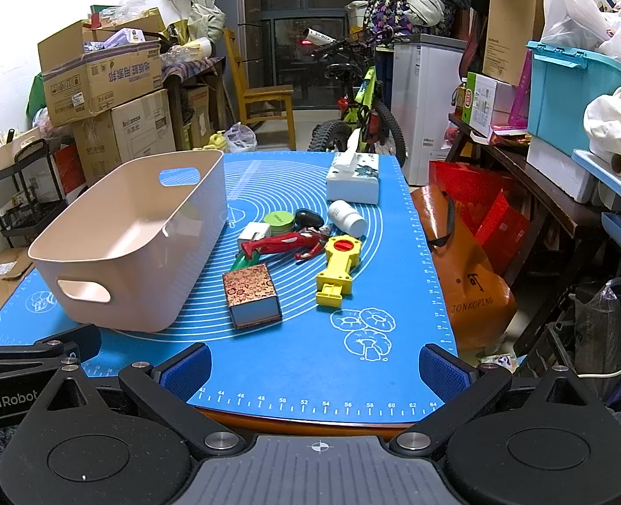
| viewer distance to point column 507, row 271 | 30.6 in |
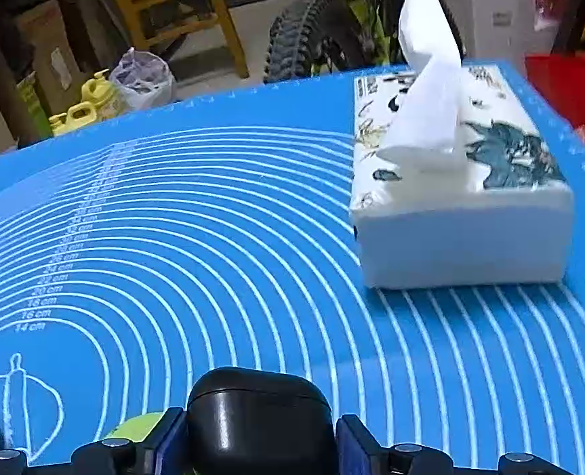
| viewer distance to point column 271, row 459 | 4.6 in |
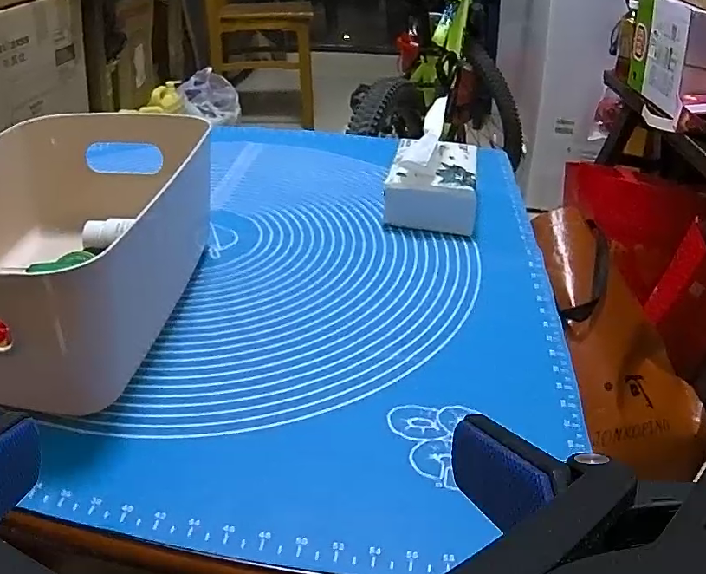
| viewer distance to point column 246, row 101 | 102.1 in |
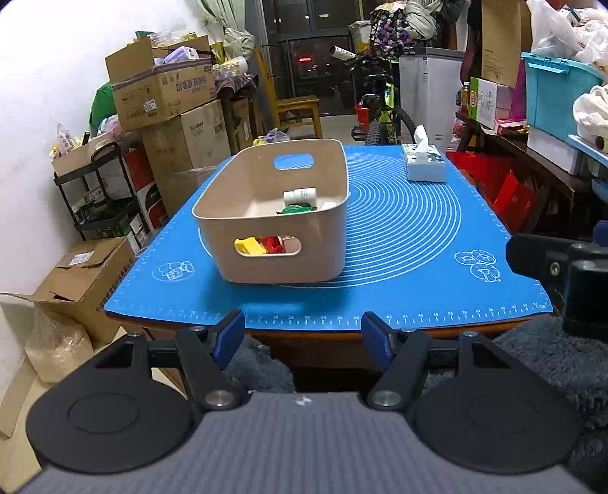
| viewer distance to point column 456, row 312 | 12.2 in |
